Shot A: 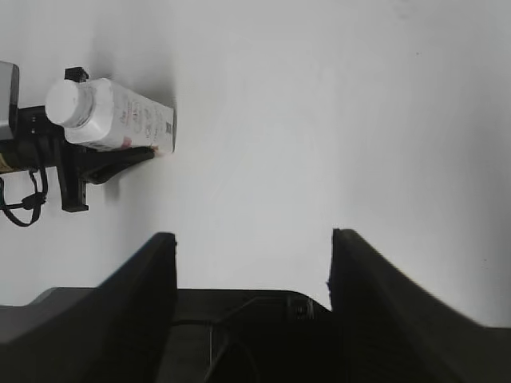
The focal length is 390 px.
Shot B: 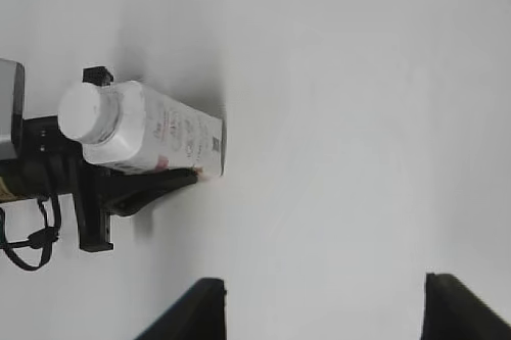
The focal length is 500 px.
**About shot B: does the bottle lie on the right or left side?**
Left

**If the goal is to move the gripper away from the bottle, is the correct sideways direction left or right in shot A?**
Right

